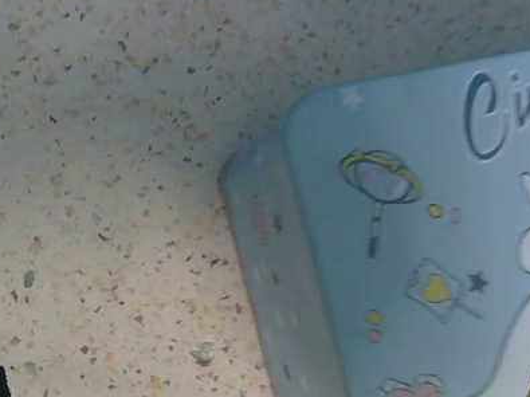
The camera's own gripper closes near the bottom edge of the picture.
Aligning with the box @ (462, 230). Lateral correction? Vertical correction? Give it in m. No need to be exact. Right by 0.05 meters and up by 0.01 meters
How far must the end effector move forward until its tips are level with the box? Give it in m. No need to be exact. 0.05 meters
